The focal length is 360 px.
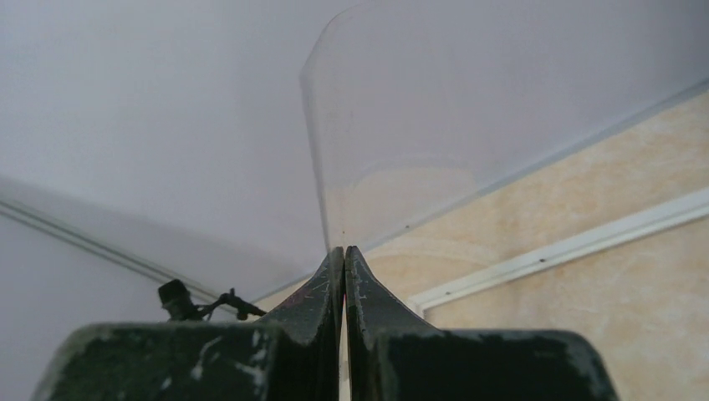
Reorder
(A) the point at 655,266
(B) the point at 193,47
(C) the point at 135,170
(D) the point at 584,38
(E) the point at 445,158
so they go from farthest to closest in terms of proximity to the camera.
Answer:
(C) the point at 135,170
(E) the point at 445,158
(B) the point at 193,47
(D) the point at 584,38
(A) the point at 655,266

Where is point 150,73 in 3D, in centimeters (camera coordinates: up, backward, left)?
(19.7, -54.5, 31.1)

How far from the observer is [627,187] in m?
0.451

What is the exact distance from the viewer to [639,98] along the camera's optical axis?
0.484 meters

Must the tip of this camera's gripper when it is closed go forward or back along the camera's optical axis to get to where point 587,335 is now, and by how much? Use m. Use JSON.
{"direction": "forward", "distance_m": 0.247}

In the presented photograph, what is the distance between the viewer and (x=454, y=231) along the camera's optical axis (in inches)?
24.58

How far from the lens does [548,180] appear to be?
542 millimetres

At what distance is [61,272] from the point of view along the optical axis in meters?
0.831

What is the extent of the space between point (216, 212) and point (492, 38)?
617 millimetres

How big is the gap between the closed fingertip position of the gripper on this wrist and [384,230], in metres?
0.601

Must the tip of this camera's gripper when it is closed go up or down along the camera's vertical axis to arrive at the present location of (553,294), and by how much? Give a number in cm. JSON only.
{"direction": "down", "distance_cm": 9.3}

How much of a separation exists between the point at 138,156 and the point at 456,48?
0.591 m

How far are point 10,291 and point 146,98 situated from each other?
560mm

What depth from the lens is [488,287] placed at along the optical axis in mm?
508

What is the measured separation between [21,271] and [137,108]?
1.697 feet

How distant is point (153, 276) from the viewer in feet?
3.174

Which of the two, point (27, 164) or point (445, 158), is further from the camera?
point (27, 164)

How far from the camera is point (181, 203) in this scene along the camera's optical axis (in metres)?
0.769

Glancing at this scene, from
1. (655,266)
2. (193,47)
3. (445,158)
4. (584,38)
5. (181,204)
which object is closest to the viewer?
(655,266)

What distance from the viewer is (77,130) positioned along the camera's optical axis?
64.2 centimetres

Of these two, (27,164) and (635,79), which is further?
(27,164)

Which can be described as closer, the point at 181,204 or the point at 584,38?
the point at 584,38

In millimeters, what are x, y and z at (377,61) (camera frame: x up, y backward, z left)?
(192, -490, -31)

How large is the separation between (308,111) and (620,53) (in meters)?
0.424

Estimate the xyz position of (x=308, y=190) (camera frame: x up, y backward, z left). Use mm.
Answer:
(23, -697, 90)

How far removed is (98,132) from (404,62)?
1.815ft

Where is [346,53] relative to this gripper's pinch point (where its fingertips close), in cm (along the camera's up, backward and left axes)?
(22.3, -33.8, 0.7)
